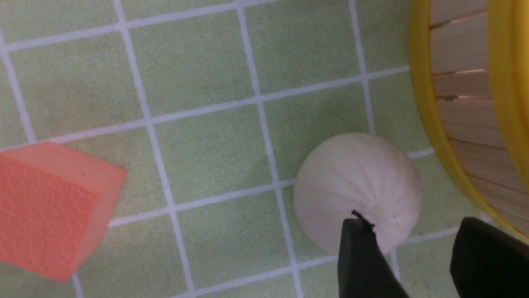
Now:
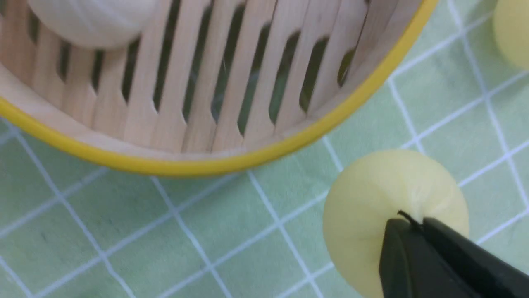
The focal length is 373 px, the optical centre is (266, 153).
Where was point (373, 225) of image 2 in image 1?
moved
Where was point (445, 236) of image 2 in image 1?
on the gripper
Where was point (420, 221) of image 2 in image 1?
on the gripper
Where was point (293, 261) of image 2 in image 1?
out of view
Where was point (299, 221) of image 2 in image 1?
out of view
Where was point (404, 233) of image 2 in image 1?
on the gripper
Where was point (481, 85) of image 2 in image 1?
out of view
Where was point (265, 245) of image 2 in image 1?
out of view
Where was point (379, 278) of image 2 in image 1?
on the gripper
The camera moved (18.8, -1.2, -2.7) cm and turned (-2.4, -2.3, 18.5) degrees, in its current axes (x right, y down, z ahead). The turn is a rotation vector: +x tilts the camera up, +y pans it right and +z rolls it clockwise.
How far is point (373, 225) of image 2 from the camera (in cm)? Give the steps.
Same point in image 1: it moved, so can't triangulate
Estimated depth ~ 11.5 cm
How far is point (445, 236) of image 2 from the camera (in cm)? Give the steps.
Same point in image 1: it moves with the camera, so can't triangulate
Estimated depth ~ 9.7 cm
